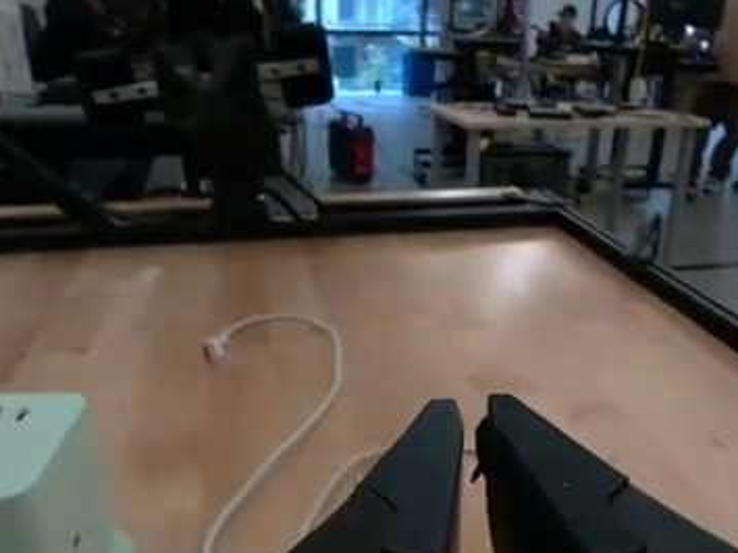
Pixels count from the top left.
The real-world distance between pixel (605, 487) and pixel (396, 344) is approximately 42.6 centimetres.
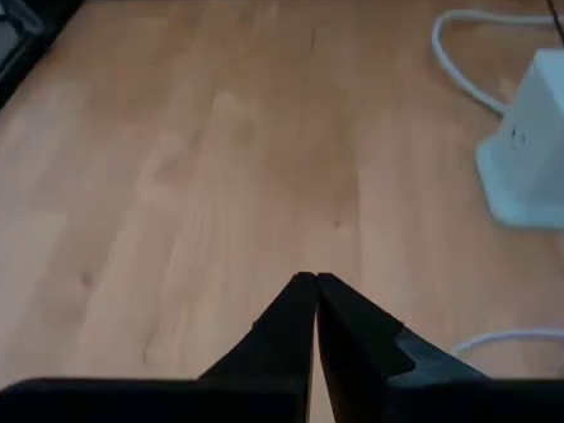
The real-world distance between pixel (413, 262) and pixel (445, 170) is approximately 8.9 centimetres.
